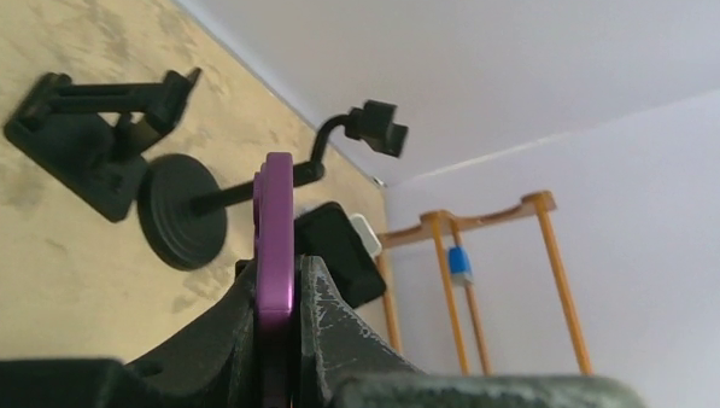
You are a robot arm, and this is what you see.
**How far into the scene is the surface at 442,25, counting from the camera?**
68.5 centimetres.

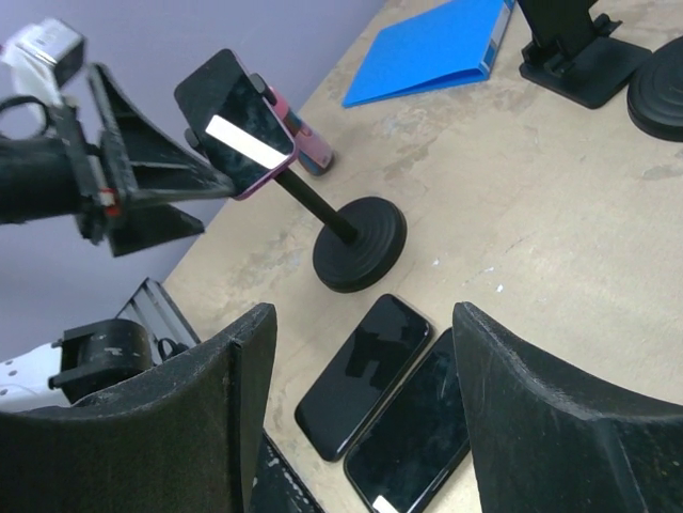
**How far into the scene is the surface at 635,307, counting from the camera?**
30.6 centimetres.

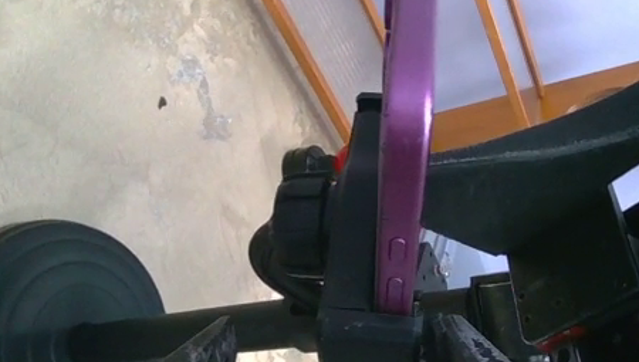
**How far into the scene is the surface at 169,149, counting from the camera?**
36.3 centimetres.

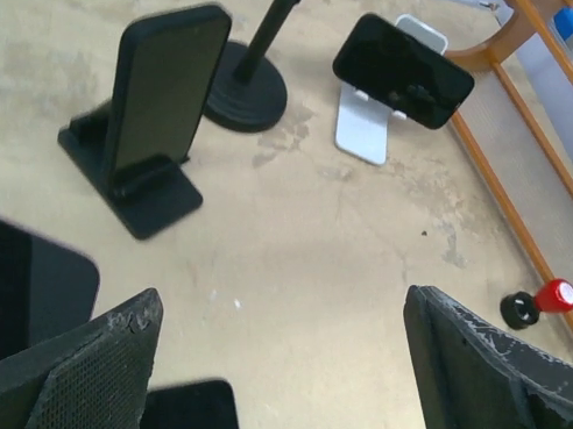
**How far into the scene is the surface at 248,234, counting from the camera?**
45.5 centimetres.

